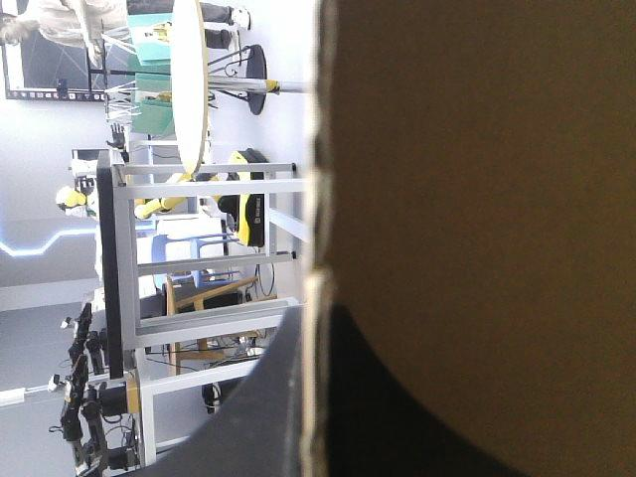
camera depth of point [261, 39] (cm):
312.7
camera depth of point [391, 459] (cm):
6.1
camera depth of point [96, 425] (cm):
190.7
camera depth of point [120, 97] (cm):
374.5
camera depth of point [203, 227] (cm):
438.4
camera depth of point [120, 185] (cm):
176.5
